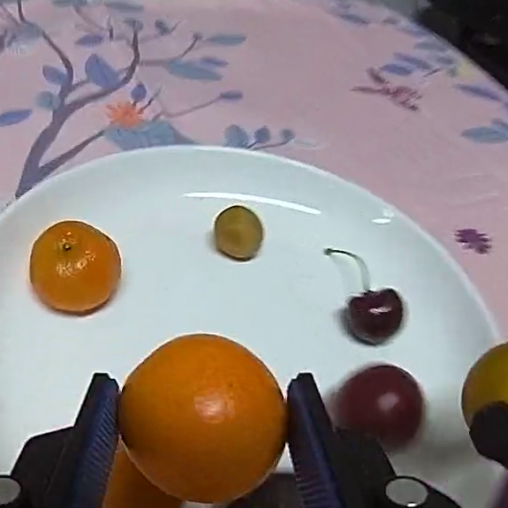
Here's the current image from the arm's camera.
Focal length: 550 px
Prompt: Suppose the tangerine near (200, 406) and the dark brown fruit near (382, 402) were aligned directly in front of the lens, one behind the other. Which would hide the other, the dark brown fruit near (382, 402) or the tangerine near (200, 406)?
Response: the tangerine

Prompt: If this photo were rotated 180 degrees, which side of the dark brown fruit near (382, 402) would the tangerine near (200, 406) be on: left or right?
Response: right

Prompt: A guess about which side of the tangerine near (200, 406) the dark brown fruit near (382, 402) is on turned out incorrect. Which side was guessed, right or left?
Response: left

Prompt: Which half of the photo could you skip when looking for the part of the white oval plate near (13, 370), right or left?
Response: right

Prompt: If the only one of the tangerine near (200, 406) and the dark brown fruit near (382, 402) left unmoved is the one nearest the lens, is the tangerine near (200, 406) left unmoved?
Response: yes

